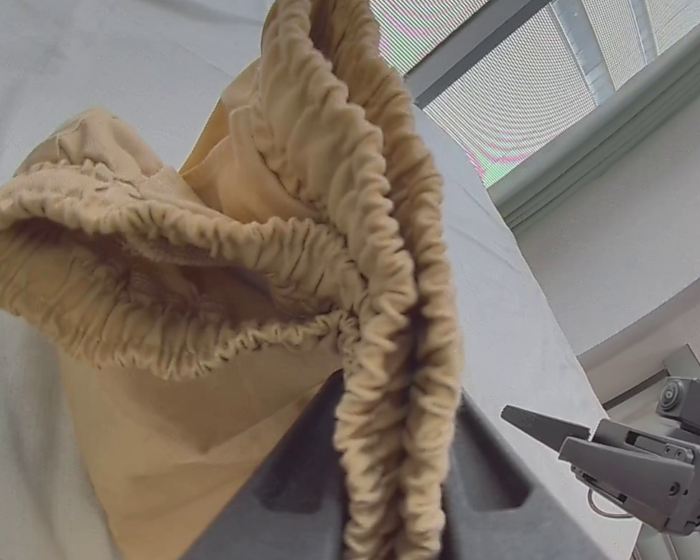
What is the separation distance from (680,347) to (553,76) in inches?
67.22

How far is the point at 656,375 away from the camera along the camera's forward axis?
5.907ft

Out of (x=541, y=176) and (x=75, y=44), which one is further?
(x=541, y=176)

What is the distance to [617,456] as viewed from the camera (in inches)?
6.03

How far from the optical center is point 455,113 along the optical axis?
1397 mm

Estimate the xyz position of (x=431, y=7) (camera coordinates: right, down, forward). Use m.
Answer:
(0.282, -0.948, 1.056)

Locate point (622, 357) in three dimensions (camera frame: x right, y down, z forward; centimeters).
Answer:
(156.9, 54.6, 191.2)

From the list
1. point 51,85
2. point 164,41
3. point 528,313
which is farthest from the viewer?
point 528,313

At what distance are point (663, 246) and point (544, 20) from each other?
1250 millimetres

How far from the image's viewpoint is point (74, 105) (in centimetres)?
23.4

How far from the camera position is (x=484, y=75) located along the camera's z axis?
1254mm

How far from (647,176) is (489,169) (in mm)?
884

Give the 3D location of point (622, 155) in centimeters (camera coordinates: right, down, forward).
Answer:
(146.1, -59.2, 159.9)

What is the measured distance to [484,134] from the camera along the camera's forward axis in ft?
4.97

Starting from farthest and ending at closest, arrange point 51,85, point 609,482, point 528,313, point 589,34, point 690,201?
point 690,201 > point 589,34 > point 528,313 > point 51,85 > point 609,482

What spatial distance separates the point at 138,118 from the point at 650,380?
2.58 metres

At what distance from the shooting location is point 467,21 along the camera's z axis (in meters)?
1.12

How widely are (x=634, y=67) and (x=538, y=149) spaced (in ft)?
2.17

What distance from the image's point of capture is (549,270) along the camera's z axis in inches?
72.37

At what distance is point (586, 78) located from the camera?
1.33 m

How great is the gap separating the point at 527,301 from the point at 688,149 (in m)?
1.54

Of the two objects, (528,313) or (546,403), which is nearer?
(546,403)
